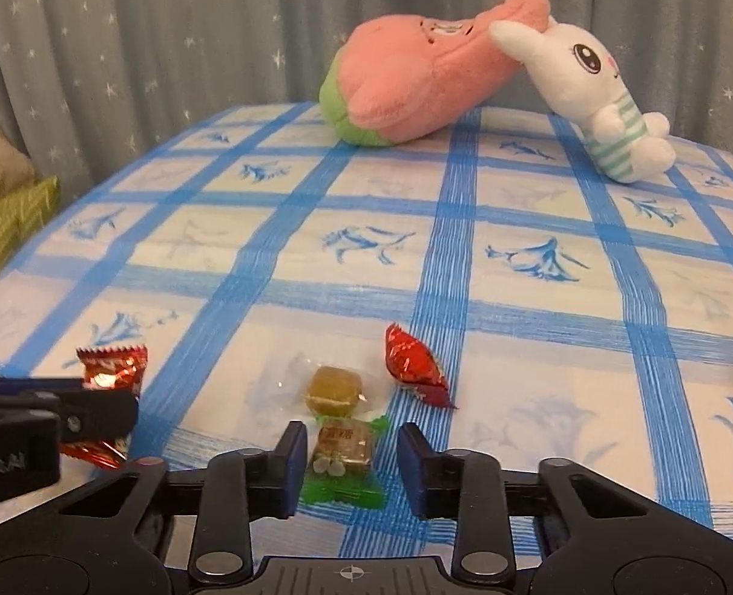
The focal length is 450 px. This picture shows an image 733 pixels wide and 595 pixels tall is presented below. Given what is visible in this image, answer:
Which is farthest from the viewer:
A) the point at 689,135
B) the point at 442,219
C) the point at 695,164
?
the point at 689,135

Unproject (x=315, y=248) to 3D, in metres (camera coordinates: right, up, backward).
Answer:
(-0.032, 0.031, -0.285)

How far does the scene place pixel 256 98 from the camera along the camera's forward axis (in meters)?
0.656

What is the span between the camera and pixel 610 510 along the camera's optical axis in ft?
0.227

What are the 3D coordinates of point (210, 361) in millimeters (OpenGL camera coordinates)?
(-77, -31, -213)

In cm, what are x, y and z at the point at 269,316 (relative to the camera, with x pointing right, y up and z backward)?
(-5.1, -1.0, -23.7)

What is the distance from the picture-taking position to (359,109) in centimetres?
34.5

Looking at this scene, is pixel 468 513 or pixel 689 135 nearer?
pixel 468 513

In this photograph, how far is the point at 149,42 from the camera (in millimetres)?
624

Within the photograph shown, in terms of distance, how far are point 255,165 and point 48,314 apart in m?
0.234

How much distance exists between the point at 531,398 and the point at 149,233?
289 mm

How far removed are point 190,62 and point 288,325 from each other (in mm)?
632

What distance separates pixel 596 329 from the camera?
0.216 metres

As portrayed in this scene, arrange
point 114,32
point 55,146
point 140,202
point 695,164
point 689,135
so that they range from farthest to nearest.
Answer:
point 55,146
point 114,32
point 689,135
point 695,164
point 140,202

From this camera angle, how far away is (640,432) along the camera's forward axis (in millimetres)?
167

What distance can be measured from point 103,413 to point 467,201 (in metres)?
0.279

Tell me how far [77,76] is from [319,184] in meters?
0.733

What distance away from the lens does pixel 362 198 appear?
0.338 metres

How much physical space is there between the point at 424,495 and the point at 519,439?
3.76 inches

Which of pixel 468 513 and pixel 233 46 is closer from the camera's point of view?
pixel 468 513

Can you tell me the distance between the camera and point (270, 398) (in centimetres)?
19.4

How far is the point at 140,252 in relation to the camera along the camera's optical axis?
0.980 ft

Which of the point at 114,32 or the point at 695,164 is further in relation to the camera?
the point at 114,32
